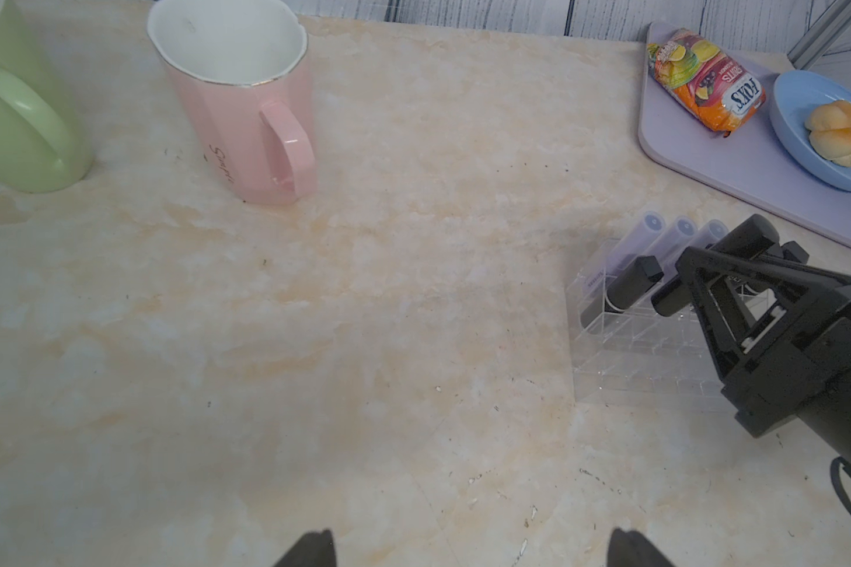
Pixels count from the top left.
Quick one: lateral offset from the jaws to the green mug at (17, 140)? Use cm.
Best guess: 25.3 centimetres left.
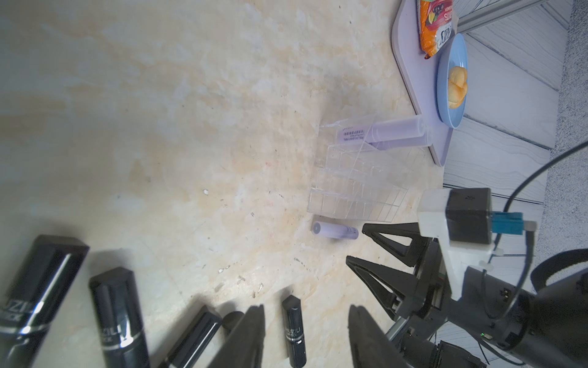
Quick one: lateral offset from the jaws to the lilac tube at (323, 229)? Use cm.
Best guess: 2.6 centimetres right.
